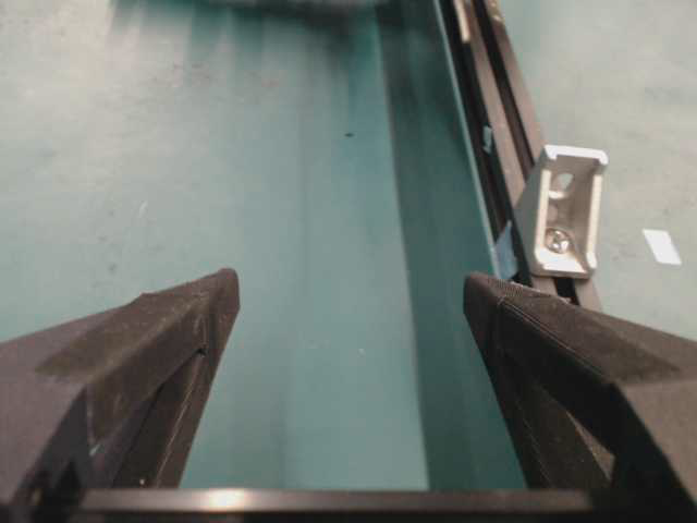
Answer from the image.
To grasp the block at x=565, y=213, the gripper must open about 2.6 centimetres.
